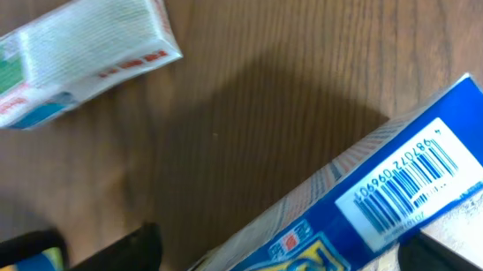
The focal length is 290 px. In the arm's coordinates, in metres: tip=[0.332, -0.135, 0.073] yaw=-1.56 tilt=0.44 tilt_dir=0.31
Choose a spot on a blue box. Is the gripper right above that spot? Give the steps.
Blue box: at (436, 154)
Spot straight below the gripper: (279, 248)
Error right in the picture ~ 0.041 m
Error up in the picture ~ 0.033 m
Picture right, in the arm's axes = (cos(yaw), sin(yaw)) = (cos(-1.56), sin(-1.56)) = (0.011, -1.000)
Picture up, in the arm's axes = (-sin(yaw), cos(yaw)) = (1.000, 0.011)
Move = error right * picture right + error up * picture up = 0.041 * (0.011, -1.000) + 0.033 * (1.000, 0.011) = (0.033, -0.041) m
Target = tip + move = (0.332, -0.135) + (0.033, -0.041) = (0.365, -0.176) m
Length of the move = sqrt(0.033**2 + (-0.041)**2) = 0.053 m
Lined up (within 0.02 m)? 0.053 >= 0.02, so no
